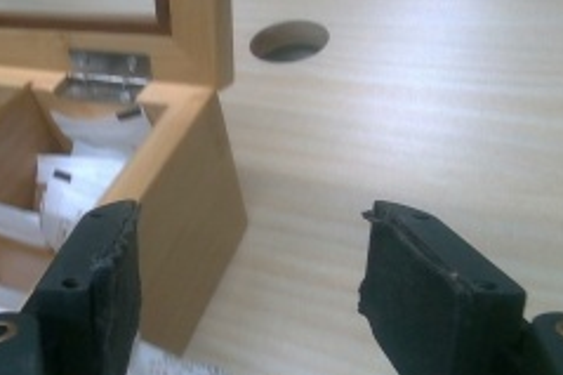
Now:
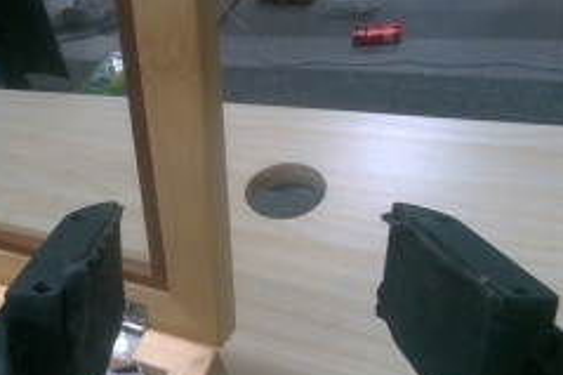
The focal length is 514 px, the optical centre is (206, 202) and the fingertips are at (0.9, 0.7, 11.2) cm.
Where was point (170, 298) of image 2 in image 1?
[174, 45]
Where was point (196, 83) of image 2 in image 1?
out of view
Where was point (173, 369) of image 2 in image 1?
[172, 104]
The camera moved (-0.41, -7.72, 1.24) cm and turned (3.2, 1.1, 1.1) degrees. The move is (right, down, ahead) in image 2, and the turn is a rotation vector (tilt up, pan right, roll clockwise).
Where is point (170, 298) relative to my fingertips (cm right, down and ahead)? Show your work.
Same point in image 1: (174, 45)
Lens distortion: small
Without the rotation = (174, 45) rotated by (-3.2, -1.1, -1.1) degrees = (162, 76)
Disparity in y = 76 − 298 = -222 px
Pixels from centre = 76 − 202 = -126 px
Depth = (focal length × move down − pixels from centre × move ahead) / disparity = (514 × (-7.72) − (-126) × 1.24) / (-222) = (-3968.08 − (-156.24)) / (-222) = -3811.84 / (-222) = 17.2 cm
Right of the camera = (x − centre x) × depth / focal length = (170 − 206) × 17.2 / 514 = -1.2 cm
Down from the camera = (y − centre y) × depth / focal length = (298 − 202) × 17.2 / 514 = 3.2 cm
Offset = (right, down, depth) − fingertips = (-1.2, 3.2, 17.2) − (0.9, 0.7, 11.2) = (-2.1, 2.5, 6.0) cm
Between the fingers? no
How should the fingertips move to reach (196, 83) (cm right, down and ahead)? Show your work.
Same point in image 1: out of view, so can't triangulate
Estimated depth ≈ 13.0 cm
Right of the camera = (x − centre x) × depth / focal length = (196 − 206) × 13.0 / 514 = -0.3 cm
Down from the camera = (y − centre y) × depth / focal length = (83 − 202) × 13.0 / 514 = -3.0 cm
Offset = (right, down, depth) − fingertips = (-0.3, -3.0, 13.0) − (0.9, 0.7, 11.2) = (-1.2, -3.7, 1.8) cm
Between the fingers? no
